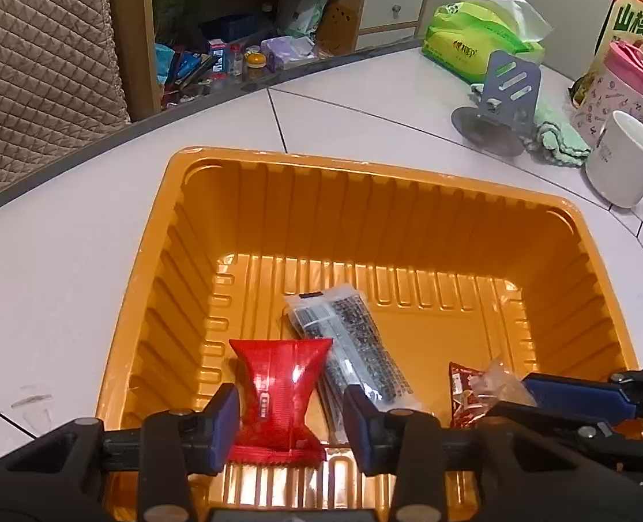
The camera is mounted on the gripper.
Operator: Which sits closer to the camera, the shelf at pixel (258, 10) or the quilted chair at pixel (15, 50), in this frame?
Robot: the quilted chair
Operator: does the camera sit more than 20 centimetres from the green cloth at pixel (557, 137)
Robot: yes
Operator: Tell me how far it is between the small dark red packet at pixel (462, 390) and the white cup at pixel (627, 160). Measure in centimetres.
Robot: 32.5 centimetres
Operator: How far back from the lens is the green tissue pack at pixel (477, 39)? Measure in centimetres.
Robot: 47.0 centimetres
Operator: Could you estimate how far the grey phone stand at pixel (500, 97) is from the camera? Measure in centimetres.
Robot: 38.1 centimetres
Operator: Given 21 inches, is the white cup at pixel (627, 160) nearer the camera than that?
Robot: yes
